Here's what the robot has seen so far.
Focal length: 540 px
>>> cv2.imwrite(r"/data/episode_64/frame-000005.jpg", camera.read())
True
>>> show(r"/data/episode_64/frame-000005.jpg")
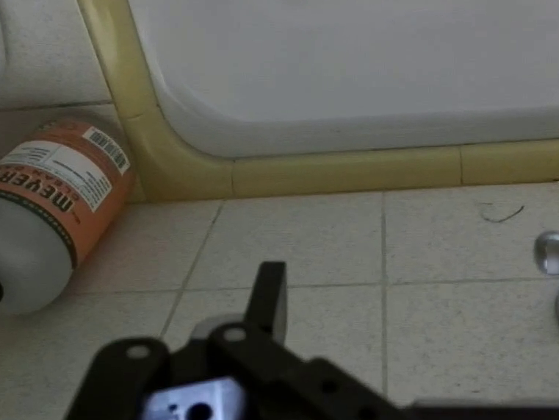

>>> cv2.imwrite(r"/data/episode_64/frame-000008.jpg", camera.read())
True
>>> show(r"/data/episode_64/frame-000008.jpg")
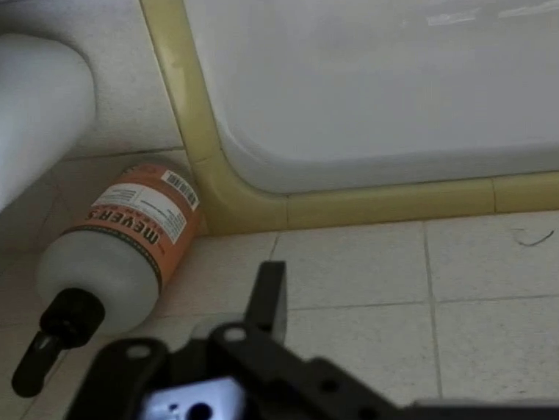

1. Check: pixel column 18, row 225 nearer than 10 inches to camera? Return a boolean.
false
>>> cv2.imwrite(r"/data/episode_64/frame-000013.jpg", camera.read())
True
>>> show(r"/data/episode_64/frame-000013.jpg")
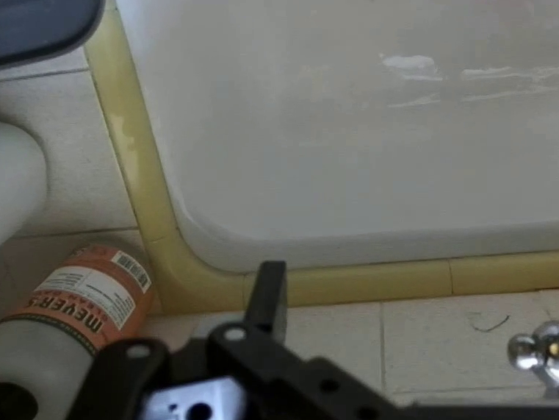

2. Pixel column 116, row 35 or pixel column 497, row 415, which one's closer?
pixel column 497, row 415
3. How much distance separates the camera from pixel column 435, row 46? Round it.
18 inches
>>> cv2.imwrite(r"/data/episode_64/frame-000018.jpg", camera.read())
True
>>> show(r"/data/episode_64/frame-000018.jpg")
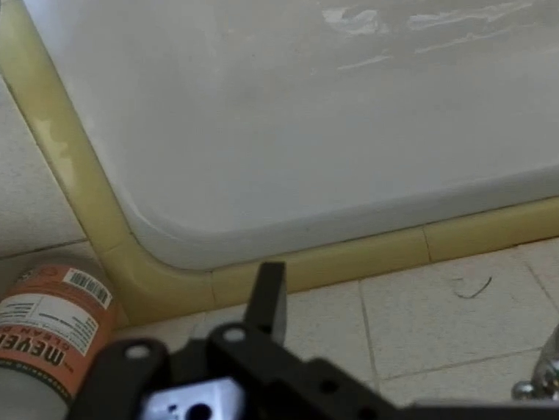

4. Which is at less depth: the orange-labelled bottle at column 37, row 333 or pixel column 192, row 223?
the orange-labelled bottle at column 37, row 333
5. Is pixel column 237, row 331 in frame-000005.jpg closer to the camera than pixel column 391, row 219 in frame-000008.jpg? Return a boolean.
true
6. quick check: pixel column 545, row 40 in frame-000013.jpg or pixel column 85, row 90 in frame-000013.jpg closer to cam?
pixel column 85, row 90 in frame-000013.jpg
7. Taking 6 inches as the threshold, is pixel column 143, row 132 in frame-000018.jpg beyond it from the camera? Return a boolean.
true
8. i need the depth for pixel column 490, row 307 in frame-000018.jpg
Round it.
12 inches
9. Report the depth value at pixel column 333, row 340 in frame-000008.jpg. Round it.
12 inches
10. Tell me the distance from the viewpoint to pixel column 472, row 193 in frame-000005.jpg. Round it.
13 inches
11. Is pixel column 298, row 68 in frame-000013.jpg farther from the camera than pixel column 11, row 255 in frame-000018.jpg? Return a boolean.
true
